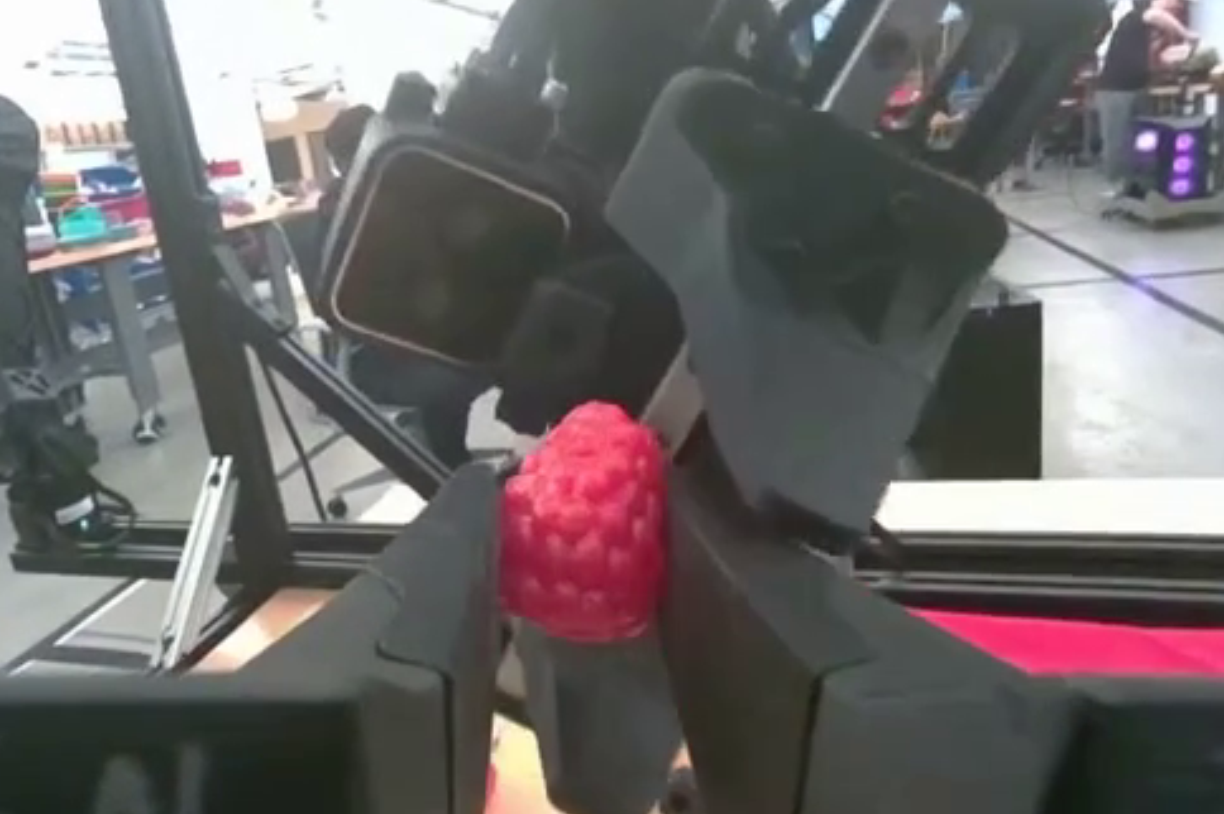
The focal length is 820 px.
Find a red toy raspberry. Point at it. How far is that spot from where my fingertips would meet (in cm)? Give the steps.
Where the fingertips would meet: pixel (582, 515), depth ~ 10.9 cm
Red toy raspberry: pixel (582, 501), depth ~ 9.6 cm
Ahead = object depth - fingertip depth = 9.6 - 10.9 = -1.3 cm
Right of the fingertips ~ -0.1 cm
Down from the fingertips ~ -0.4 cm
Distance = sqrt(ahead**2 + right**2 + down**2) = sqrt((-1.3)**2 + (-0.1)**2 + (-0.4)**2) = 1.4 cm
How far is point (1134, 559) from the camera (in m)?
0.456
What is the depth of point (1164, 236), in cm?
453.5
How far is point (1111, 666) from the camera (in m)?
0.387
